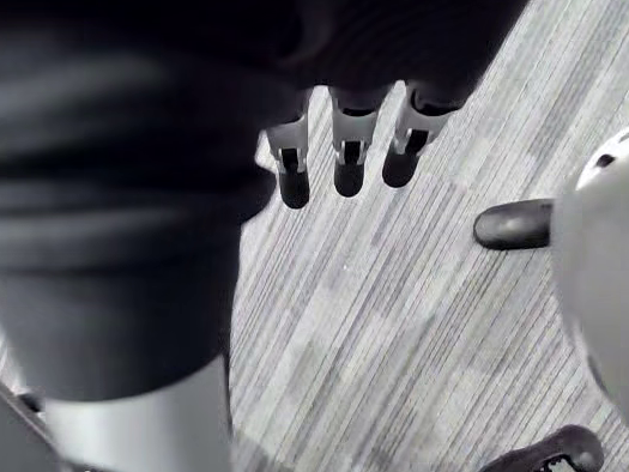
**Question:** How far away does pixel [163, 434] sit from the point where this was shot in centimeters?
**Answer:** That's 6.6 cm.

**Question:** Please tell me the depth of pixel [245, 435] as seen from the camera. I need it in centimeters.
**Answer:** Maybe 63.8 cm.

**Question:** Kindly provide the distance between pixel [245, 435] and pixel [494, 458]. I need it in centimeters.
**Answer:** Somewhere around 41.6 cm.

